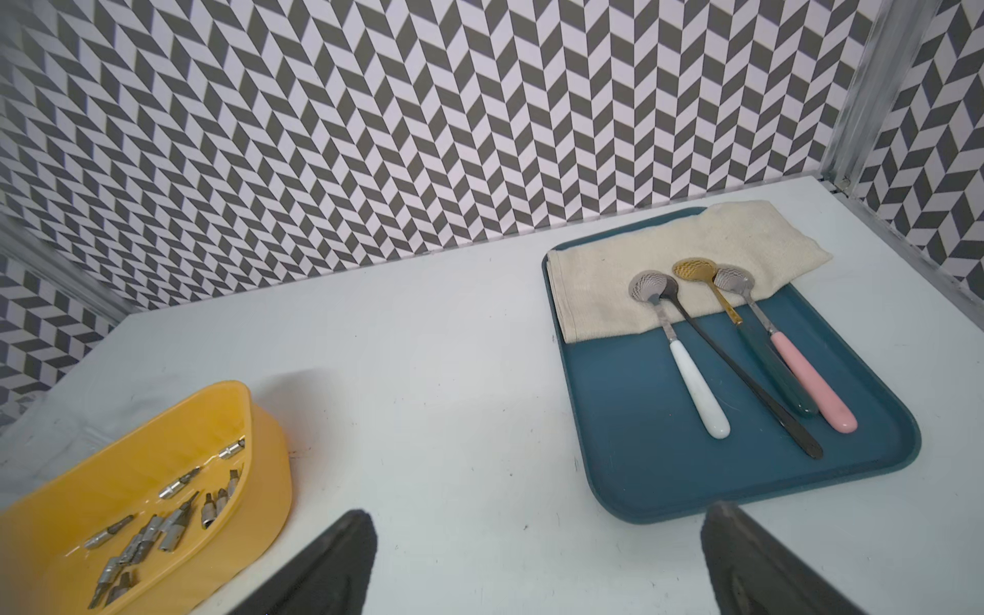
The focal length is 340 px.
How far forward is the blue tray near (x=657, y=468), measured from the fingertips along where the gripper points? Roughly is fine.

5 inches

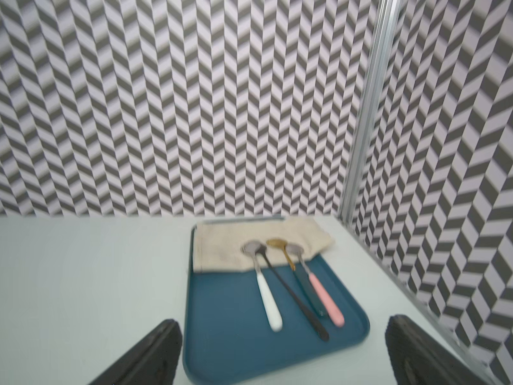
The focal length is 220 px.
How far forward is the blue tray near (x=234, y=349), measured from the fingertips along where the gripper points? Roughly is fine.

3 inches

